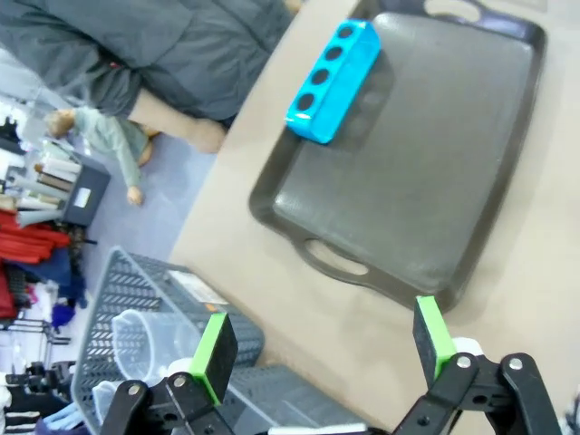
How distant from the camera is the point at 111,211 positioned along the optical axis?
7.657 feet

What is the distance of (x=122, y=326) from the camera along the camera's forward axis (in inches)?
15.43

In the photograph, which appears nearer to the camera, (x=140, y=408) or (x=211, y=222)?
(x=140, y=408)

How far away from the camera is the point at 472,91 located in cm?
33.6

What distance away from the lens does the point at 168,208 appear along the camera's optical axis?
1.958 metres

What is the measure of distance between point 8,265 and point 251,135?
273.8 cm

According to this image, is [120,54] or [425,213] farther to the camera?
[120,54]

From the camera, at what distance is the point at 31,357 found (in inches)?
104.87

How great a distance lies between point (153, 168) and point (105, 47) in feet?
6.042

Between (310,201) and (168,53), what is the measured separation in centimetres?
34.2

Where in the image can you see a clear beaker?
(144, 333)

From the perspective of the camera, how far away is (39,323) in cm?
244.0

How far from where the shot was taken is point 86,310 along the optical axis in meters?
2.304

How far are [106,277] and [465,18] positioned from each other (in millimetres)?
622

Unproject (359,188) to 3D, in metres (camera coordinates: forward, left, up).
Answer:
(0.387, -0.080, 0.041)

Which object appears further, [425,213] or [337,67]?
[337,67]

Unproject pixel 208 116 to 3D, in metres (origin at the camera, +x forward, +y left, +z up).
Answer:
(0.605, 0.162, 0.207)

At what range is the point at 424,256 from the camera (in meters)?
0.333
